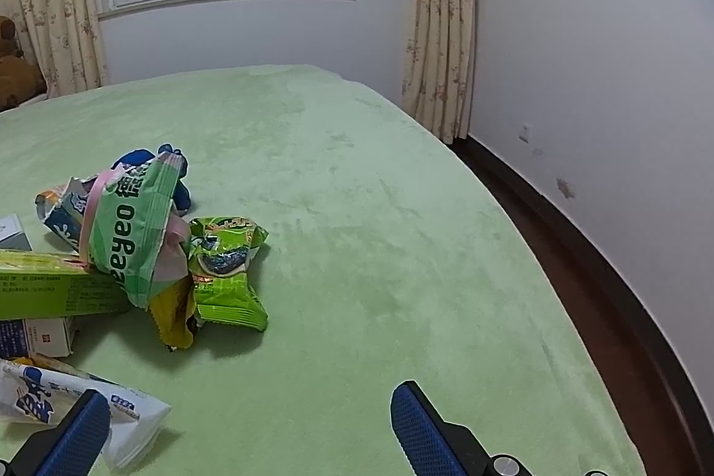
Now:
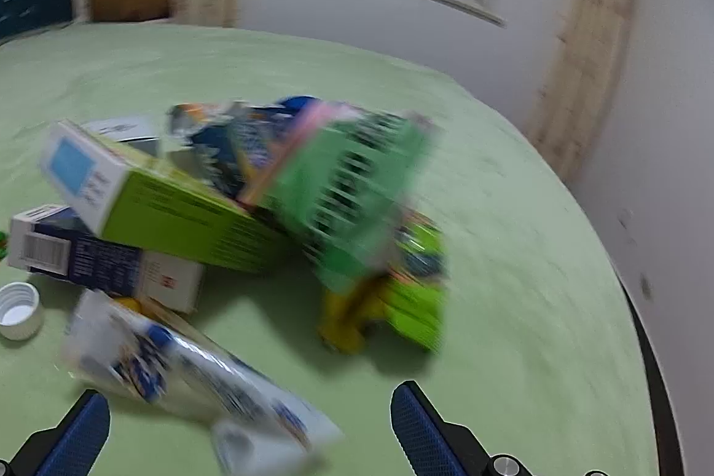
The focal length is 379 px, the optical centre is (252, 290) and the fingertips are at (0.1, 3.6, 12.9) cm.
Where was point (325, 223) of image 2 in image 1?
[117, 262]
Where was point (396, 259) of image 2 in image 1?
[200, 265]
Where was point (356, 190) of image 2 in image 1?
[127, 231]
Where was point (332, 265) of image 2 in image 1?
[132, 290]
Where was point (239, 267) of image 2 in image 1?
[93, 311]
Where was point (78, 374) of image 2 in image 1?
[0, 418]
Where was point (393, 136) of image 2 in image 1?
[142, 181]
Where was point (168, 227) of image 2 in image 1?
[23, 301]
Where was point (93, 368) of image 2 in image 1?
[7, 411]
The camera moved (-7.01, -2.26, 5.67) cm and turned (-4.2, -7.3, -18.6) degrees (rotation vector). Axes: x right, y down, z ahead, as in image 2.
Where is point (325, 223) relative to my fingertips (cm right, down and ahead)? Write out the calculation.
Same point in image 1: (117, 262)
Lens distortion: small
With the camera's turn undone = (117, 262) rotated by (4.2, 7.3, 18.6) degrees = (187, 203)
Shift in x = 187 - 325 = -138 px
Pixels from centre = 187 - 252 = -65 px
Depth = (focal length * move right - pixels from centre * move ahead) / shift = (379 * (-7.01) - (-65) * 5.67) / (-138) = (-2656.79 - (-368.55)) / (-138) = -2288.24 / (-138) = 16.6 cm
Right of the camera = (x - centre x) * depth / focal length = (325 - 252) * 16.6 / 379 = 3.2 cm
Down from the camera = (y - centre y) * depth / focal length = (223 - 290) * 16.6 / 379 = -2.9 cm
From the fingertips = (right, down, depth) - fingertips = (3.2, -2.9, 16.6) - (0.1, 3.6, 12.9) = (3.1, -6.5, 3.7) cm
Between the fingers? no
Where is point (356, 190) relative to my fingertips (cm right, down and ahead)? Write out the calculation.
Same point in image 1: (127, 231)
Lens distortion: too large to triangulate
Depth ≈ 15.1 cm
Right of the camera ≈ 4.4 cm
Down from the camera ≈ -4.2 cm
From the fingertips = (right, down, depth) - fingertips = (4.4, -4.2, 15.1) - (0.1, 3.6, 12.9) = (4.3, -7.8, 2.2) cm
Between the fingers? no
